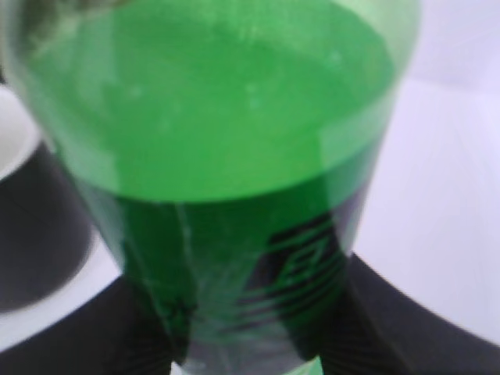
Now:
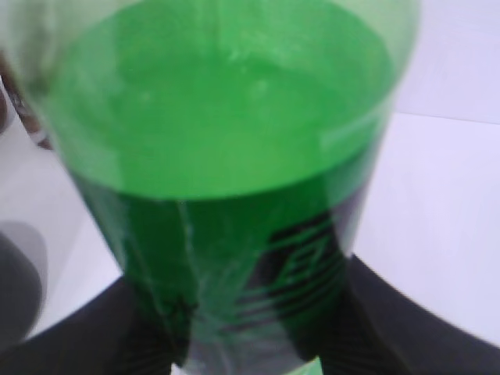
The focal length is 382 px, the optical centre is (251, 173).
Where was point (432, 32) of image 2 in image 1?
out of view
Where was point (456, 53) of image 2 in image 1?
out of view
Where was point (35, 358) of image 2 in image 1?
on the gripper
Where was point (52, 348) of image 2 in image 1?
on the gripper
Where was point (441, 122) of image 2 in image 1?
out of view
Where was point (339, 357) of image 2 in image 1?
on the gripper
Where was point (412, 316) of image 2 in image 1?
on the gripper
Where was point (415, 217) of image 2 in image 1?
out of view
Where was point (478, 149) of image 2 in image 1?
out of view
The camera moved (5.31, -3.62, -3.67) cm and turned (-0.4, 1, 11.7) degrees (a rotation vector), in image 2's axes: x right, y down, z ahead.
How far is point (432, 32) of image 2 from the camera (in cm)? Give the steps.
Same point in image 1: out of view, so can't triangulate
Depth by eye ~ 35.4 cm
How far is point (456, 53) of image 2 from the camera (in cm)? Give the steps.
Same point in image 1: out of view, so can't triangulate
Depth by eye ~ 36.5 cm
